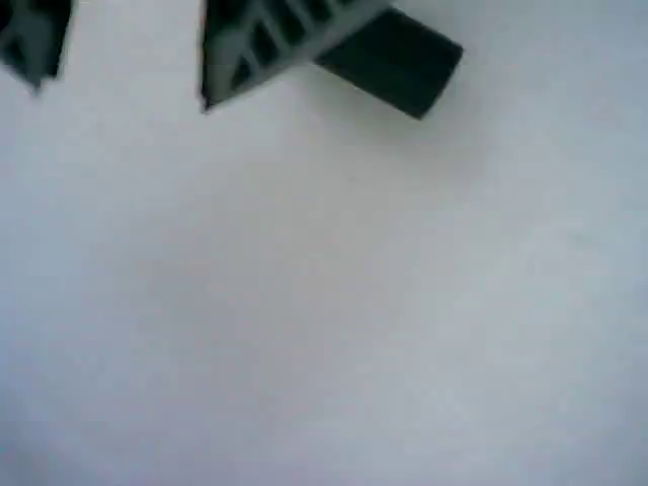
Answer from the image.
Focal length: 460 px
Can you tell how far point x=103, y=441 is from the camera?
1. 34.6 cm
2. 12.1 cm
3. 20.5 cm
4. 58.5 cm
3
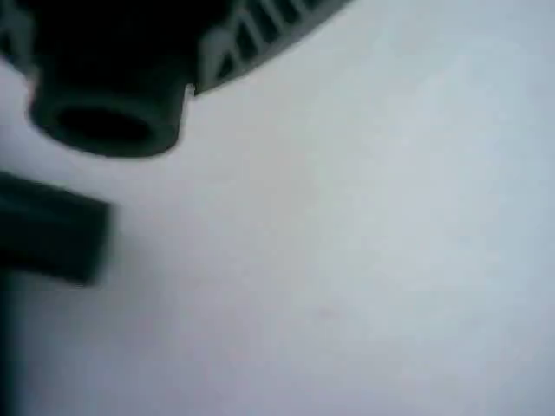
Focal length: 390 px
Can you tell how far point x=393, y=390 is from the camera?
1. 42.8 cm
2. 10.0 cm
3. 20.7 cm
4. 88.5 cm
3
